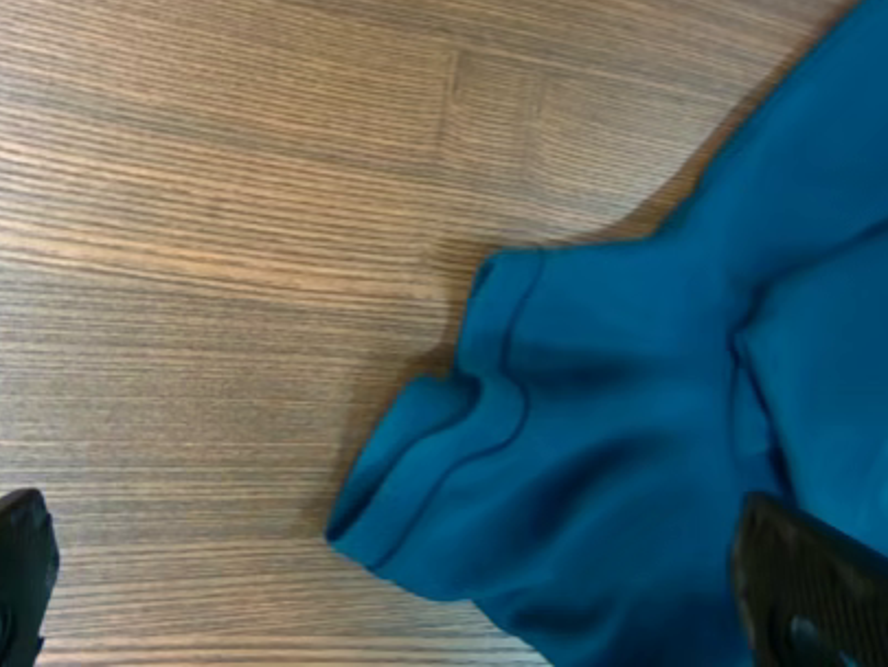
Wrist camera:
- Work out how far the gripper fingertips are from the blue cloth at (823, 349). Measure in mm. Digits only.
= 285
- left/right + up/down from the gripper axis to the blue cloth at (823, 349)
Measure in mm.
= right 187 / down 95
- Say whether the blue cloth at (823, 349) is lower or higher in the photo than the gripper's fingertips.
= higher
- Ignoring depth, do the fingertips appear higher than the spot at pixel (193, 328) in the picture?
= no
